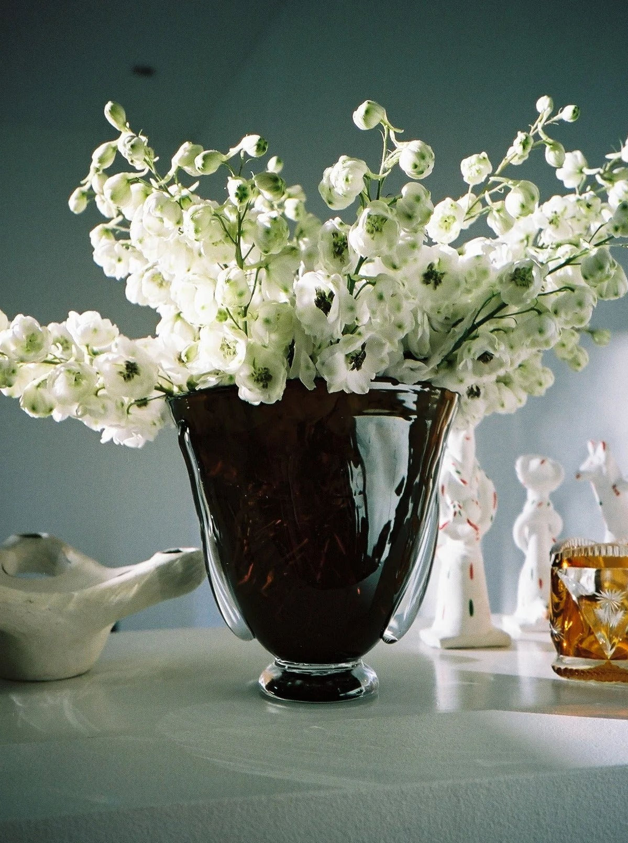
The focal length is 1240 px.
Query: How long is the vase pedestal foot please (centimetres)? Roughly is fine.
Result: Maybe 9 cm.
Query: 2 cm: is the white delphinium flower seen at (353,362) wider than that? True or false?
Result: True.
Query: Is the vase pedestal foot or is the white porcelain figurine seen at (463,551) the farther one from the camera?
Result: The white porcelain figurine, I'd say.
